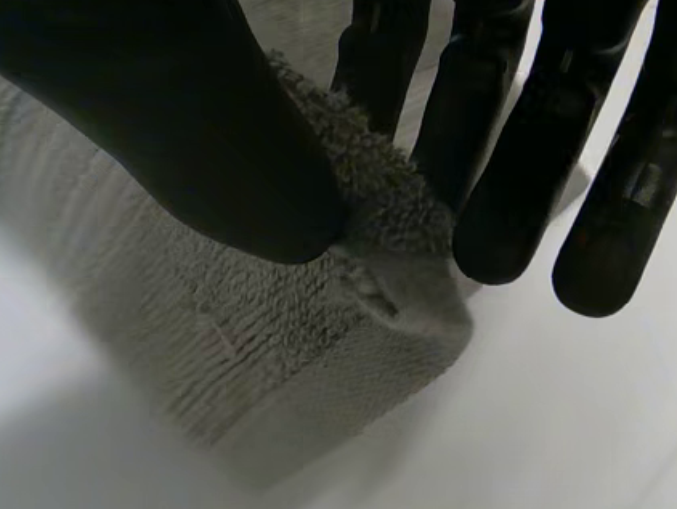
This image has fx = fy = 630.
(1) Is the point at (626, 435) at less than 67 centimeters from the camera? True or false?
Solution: True.
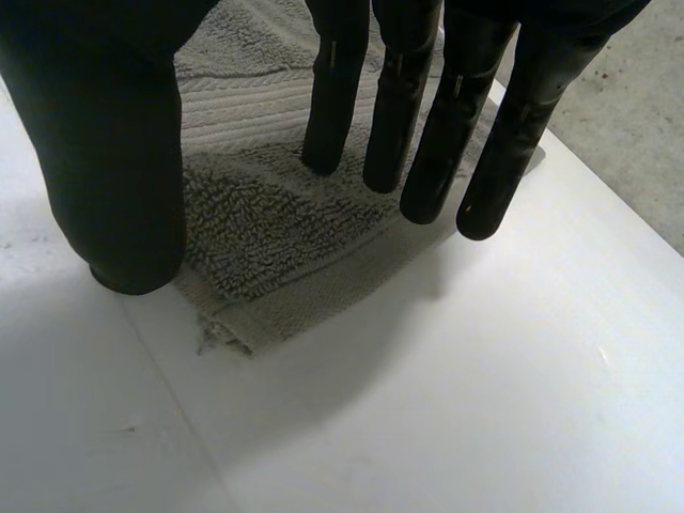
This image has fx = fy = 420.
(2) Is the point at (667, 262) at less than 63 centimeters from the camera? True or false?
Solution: True.
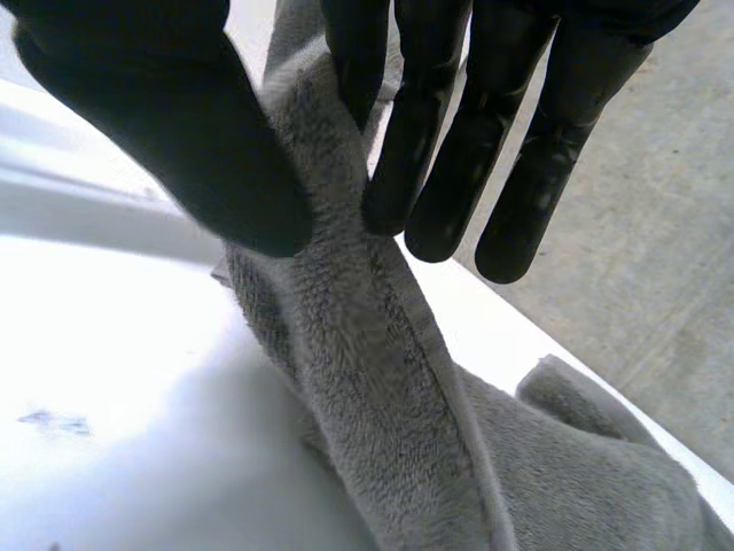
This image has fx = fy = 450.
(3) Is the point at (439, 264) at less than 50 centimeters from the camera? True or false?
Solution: False.
